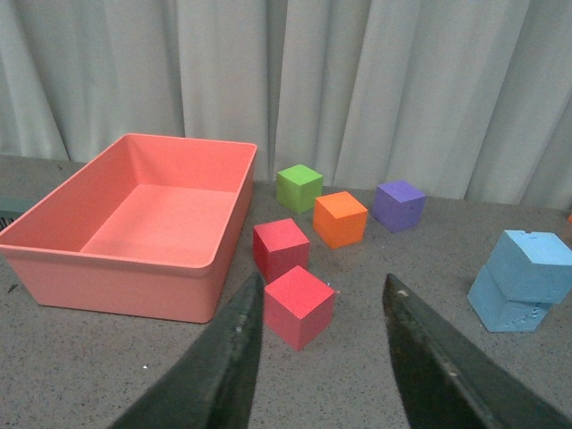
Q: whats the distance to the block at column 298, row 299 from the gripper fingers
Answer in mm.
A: ~300 mm
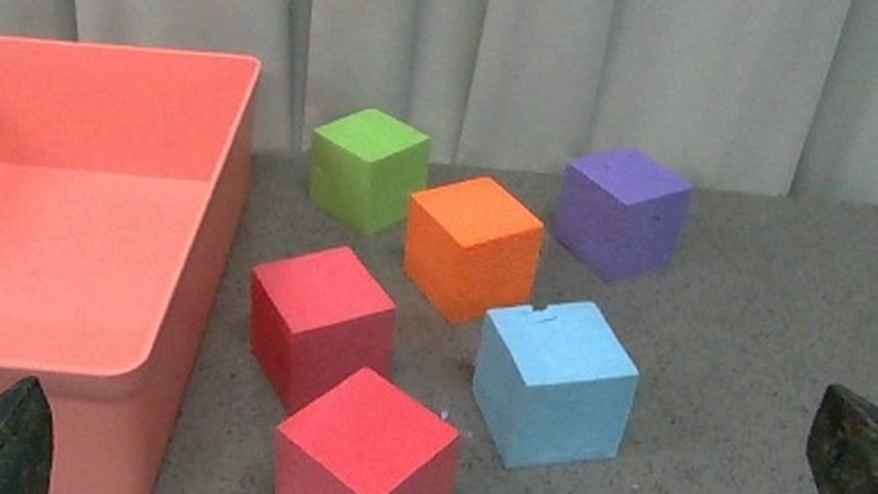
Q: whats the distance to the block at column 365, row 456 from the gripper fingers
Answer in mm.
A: ~297 mm
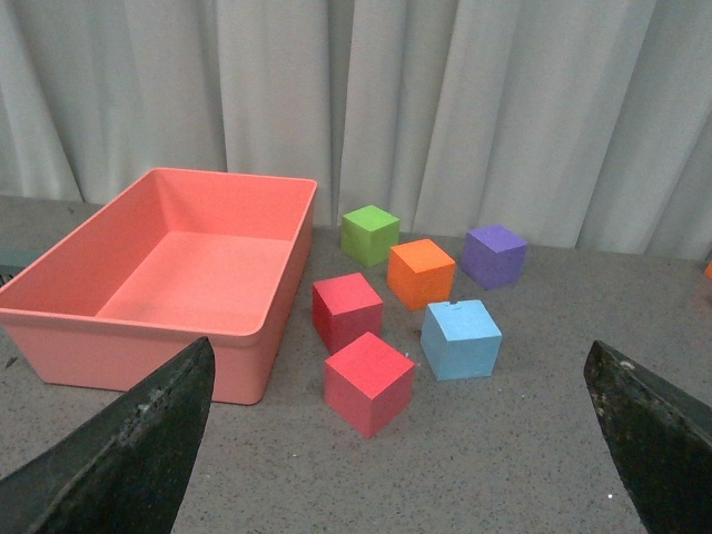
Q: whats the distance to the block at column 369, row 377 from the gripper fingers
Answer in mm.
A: ~297 mm
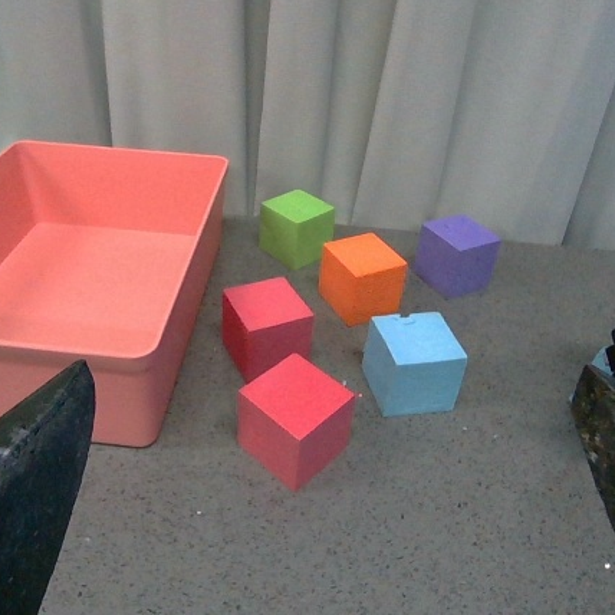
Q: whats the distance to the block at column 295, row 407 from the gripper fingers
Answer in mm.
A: ~298 mm
